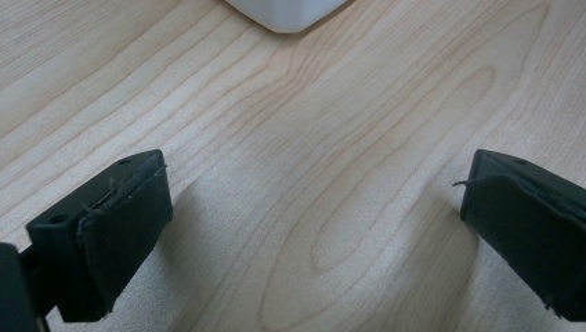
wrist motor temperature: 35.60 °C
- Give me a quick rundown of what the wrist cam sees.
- The view is mostly a light wood-grain surface, with a dark gripper finger at the left and right edges. Part of a smooth whitish object with a rounded corner shows at the top edge.
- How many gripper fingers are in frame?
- There are two gripper fingers in frame.
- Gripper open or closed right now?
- It's open.
- What's the range from the camera to point column 502, row 269?
- 3.7 in
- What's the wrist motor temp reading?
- 35.60 °C
